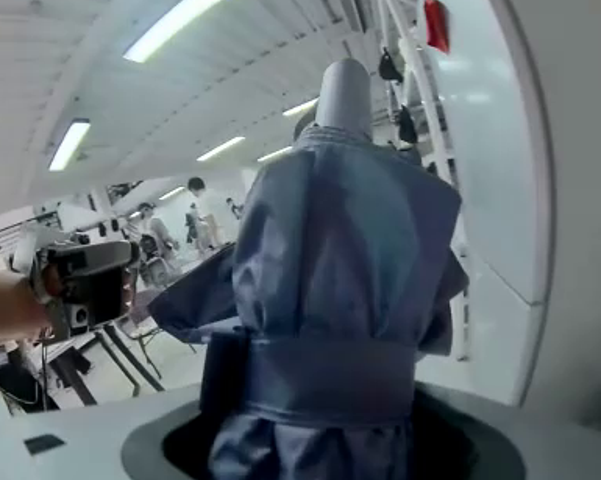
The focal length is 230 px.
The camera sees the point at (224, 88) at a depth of 3.16 metres.
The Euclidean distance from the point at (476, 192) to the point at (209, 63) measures 3.15 metres.
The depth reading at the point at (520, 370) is 0.40 metres.
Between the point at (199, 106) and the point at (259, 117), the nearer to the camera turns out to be the point at (199, 106).
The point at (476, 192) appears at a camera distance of 0.62 metres.
